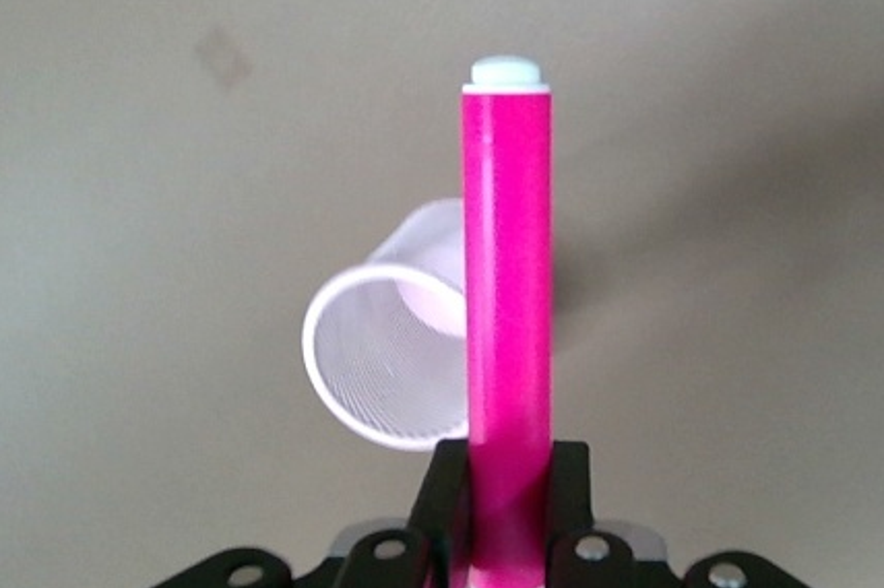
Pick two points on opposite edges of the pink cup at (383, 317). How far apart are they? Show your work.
Actual size ~ 9.5 cm
Edges: (382, 241), (385, 447)
Size in the image = sqrt((385 - 382)**2 + (447 - 241)**2) = 206 px
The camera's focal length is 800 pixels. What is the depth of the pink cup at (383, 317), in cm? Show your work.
Depth = focal length * actual size / size in the image = 800 * 9.5 / 206 = 36.9 cm
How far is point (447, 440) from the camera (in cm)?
16.0
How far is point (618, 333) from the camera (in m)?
0.431
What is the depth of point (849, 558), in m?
0.451
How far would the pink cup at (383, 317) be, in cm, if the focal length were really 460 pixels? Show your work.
Depth = focal length * actual size / size in the image = 460 * 9.5 / 206 = 21.2 cm
